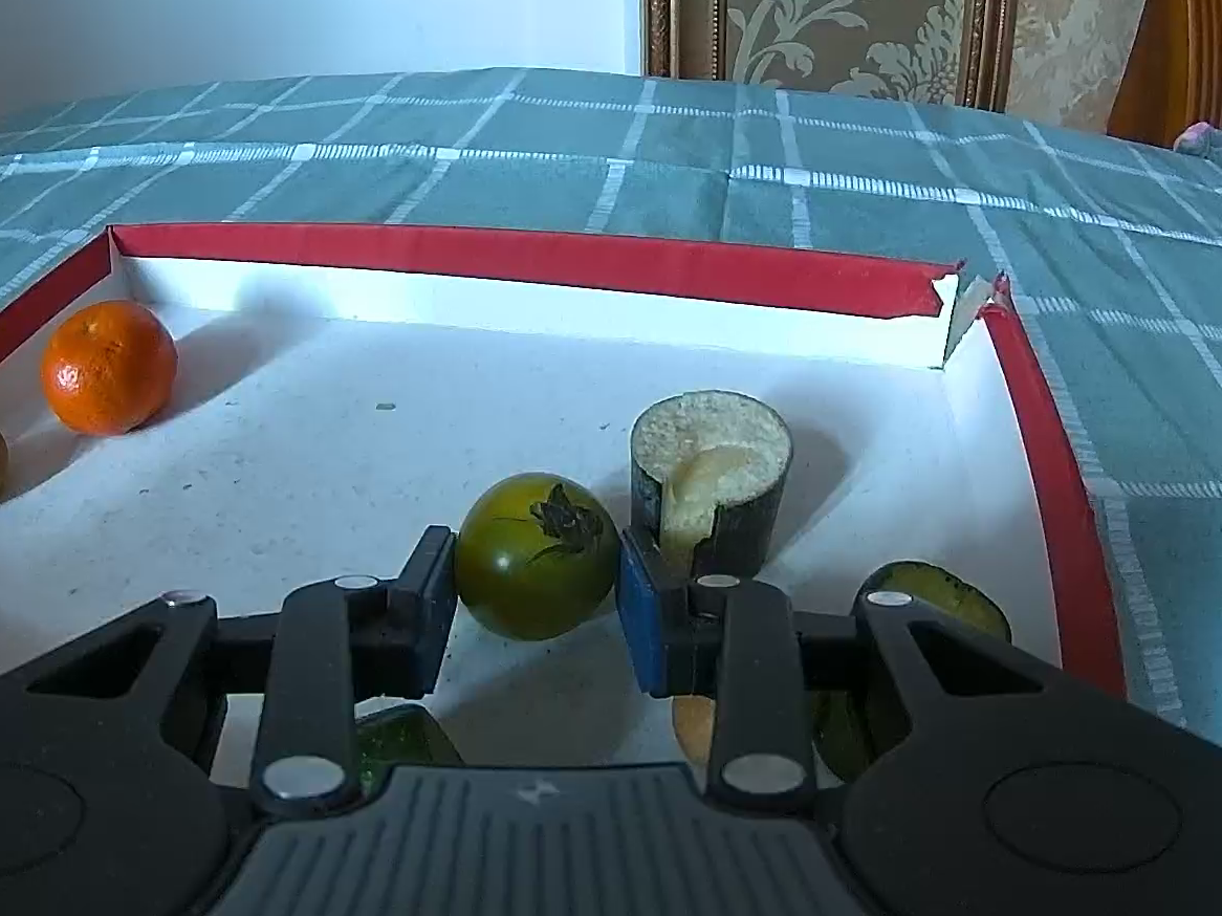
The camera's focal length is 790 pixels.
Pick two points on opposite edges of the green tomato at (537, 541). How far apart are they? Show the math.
Real size: about 3.0 cm
Endpoints: (534, 641), (540, 473)
Size in pixels = sqrt((540 - 534)^2 + (641 - 473)^2) = 168 px
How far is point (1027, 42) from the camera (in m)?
0.759
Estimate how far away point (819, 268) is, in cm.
22.9
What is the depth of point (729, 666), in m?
0.075
